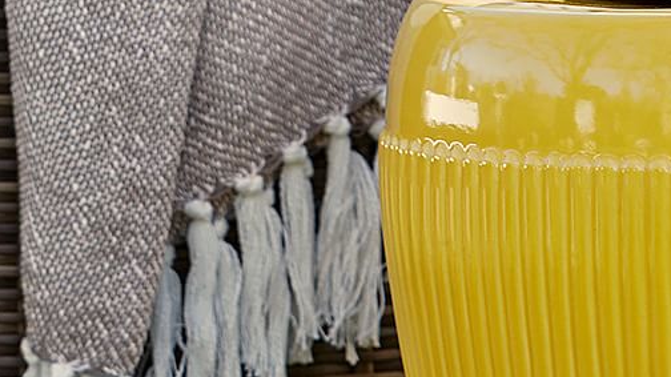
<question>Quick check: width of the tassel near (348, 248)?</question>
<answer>0.04 metres</answer>
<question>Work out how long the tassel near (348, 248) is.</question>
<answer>0.15 metres</answer>
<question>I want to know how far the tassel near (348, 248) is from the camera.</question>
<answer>1.64 metres</answer>
